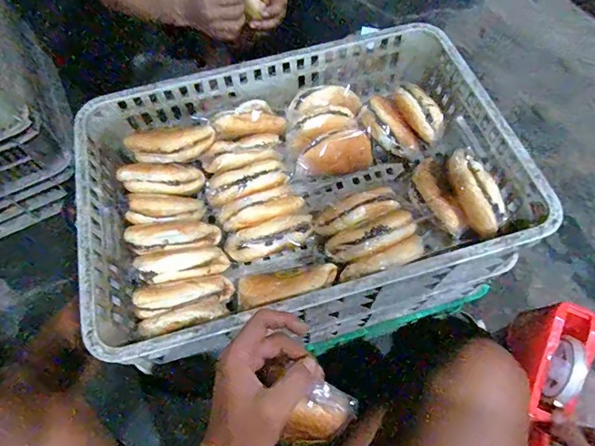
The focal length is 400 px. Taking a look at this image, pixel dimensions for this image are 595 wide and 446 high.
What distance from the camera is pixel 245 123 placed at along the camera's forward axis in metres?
0.694

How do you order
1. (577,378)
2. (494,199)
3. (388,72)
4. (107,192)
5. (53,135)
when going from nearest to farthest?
(577,378)
(494,199)
(107,192)
(388,72)
(53,135)

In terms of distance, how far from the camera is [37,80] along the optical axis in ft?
2.725

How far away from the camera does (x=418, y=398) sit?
21.28 inches

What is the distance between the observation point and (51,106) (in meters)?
0.901

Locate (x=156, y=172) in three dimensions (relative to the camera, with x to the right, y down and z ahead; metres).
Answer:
(-0.228, -0.081, 0.647)

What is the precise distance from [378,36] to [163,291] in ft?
1.832

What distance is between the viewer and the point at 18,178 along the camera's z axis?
38.67 inches

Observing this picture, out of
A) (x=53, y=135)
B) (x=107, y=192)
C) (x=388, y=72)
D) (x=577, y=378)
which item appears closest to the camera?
(x=577, y=378)

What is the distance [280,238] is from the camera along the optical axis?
0.593m

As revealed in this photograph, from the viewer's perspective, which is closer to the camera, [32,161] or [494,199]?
[494,199]

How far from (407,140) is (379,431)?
47.4 cm

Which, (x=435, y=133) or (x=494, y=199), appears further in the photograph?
(x=435, y=133)

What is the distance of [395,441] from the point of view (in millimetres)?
517

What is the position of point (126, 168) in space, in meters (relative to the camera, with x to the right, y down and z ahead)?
(-0.280, -0.089, 0.653)

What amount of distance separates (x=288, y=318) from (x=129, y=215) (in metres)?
0.395

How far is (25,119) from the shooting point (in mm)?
866

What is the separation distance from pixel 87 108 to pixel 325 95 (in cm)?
39.7

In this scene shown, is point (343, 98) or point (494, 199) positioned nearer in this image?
point (494, 199)

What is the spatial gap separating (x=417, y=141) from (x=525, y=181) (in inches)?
7.86

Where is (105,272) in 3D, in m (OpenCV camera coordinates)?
(-0.275, 0.071, 0.570)

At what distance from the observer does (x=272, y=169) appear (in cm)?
65.7

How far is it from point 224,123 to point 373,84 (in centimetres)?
30.5
